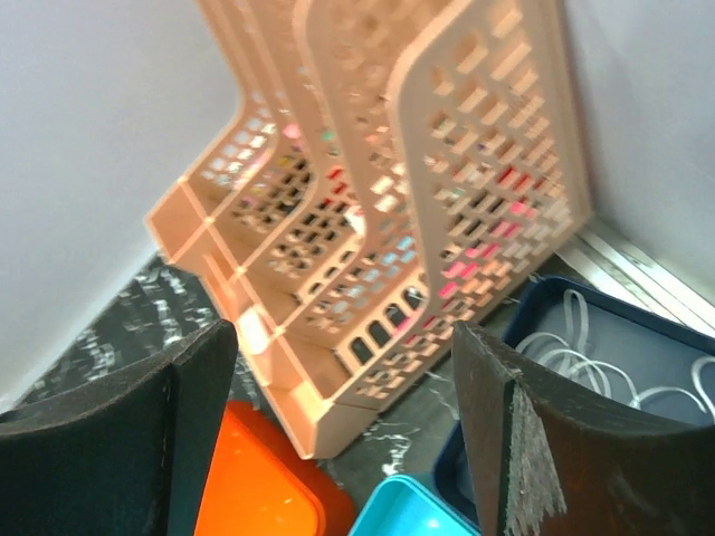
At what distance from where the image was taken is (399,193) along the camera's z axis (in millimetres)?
376

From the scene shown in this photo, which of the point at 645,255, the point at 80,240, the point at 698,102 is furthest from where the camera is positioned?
the point at 80,240

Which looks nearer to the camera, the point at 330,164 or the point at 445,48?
the point at 445,48

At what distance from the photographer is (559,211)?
1.193 feet

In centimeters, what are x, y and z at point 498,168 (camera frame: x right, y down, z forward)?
(8.1, -5.7, 27.7)

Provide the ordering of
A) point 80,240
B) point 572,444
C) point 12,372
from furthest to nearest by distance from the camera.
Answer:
point 12,372, point 80,240, point 572,444

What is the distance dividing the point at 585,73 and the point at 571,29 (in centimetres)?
3.0

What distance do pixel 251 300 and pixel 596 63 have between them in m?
0.359

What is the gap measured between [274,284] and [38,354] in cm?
45.1

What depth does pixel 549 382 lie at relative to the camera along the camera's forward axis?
0.091m

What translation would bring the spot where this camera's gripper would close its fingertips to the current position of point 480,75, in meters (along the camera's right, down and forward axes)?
(0.061, -0.106, 0.067)

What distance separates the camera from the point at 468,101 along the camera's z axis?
22.7 cm

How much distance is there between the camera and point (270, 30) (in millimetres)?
317

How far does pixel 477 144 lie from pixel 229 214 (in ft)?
1.066

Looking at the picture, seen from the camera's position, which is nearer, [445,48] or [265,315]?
[445,48]

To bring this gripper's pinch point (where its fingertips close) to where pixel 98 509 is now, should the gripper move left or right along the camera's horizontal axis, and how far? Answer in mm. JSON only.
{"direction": "left", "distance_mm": 33}

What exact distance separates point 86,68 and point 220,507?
0.470 meters

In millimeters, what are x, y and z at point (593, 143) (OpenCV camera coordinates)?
(150, -79, 304)

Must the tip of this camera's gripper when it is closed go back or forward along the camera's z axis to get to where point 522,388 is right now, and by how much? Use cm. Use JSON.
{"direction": "back", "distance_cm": 6.2}

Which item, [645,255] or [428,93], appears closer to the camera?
[428,93]

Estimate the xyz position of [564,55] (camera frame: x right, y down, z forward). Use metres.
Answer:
(0.103, -0.106, 0.238)

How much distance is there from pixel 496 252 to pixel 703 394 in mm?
171

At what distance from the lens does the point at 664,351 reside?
0.345 meters

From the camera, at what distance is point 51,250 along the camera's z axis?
0.614 metres

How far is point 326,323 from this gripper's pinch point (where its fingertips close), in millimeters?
300

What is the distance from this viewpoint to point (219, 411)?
0.131 meters

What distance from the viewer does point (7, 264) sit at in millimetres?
596
